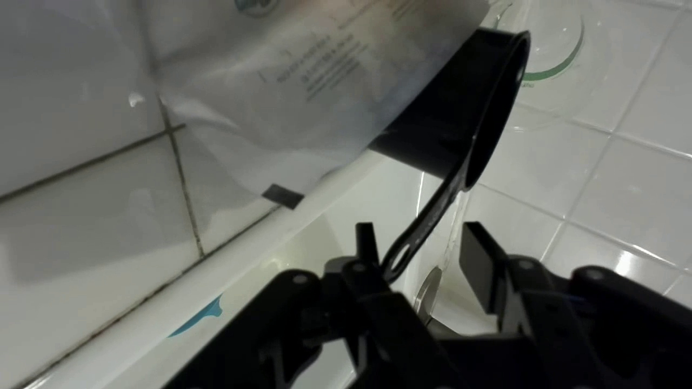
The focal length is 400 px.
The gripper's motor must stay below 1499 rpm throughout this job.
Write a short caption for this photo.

A robot gripper at the handle of a black container, beside a printed translucent bag and white tiles.

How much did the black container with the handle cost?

Can't tell from the photo

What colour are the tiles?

White

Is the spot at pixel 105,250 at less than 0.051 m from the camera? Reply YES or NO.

NO

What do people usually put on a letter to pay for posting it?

A postage stamp

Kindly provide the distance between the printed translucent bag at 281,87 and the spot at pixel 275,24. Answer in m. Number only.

0.021

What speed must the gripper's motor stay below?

1499 rpm

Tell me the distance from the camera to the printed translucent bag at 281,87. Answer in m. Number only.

0.141

